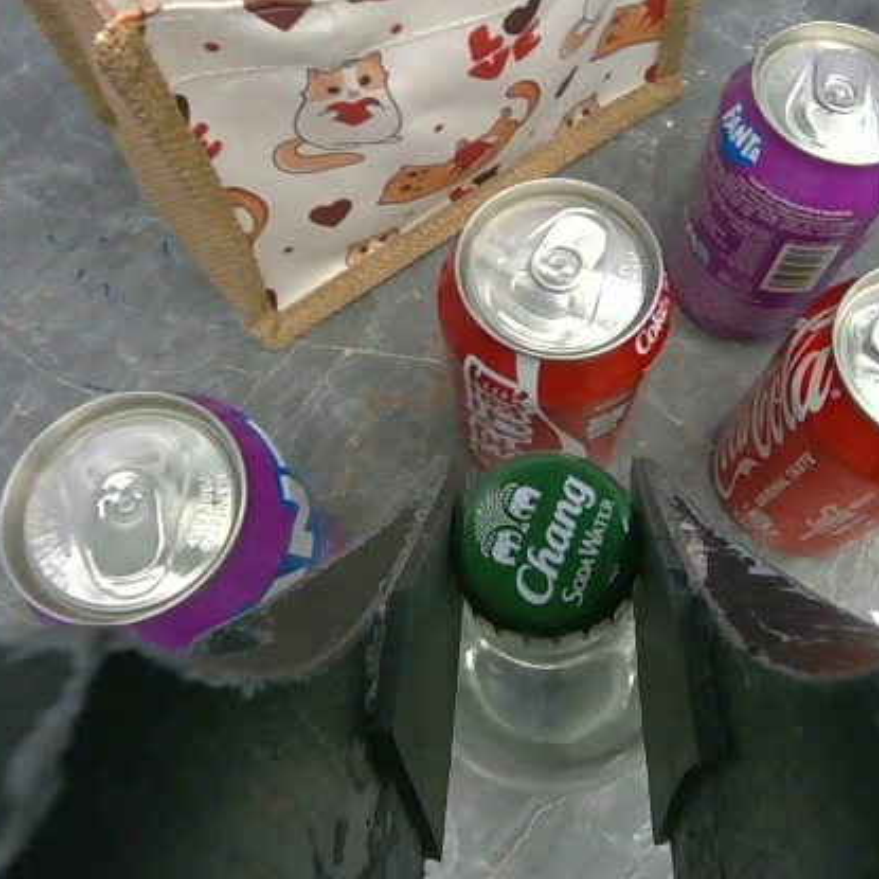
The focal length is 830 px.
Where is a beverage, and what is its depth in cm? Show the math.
Pixel: (818, 126)
Opposite edges: (715, 119), (863, 239)
Size in the image = √((863 − 715)² + (239 − 119)²) = 191 px
True size ≈ 6.0 cm
Depth = focal length × true size / size in the image = 830 × 6.0 / 191 = 26.1 cm
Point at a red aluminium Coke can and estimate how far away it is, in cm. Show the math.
Pixel: (555, 295)
Opposite edges: (441, 323), (670, 319)
Size in the image = √((670 − 441)² + (323 − 319)²) = 229 px
True size ≈ 6.1 cm
Depth = focal length × true size / size in the image = 830 × 6.1 / 229 = 22.1 cm
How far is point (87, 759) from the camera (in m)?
0.032
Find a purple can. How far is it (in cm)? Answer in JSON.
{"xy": [155, 517], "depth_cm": 18.5}
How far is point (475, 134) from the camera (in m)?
0.296
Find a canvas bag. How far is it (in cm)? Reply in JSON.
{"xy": [325, 54], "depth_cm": 22.0}
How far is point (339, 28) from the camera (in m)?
0.213
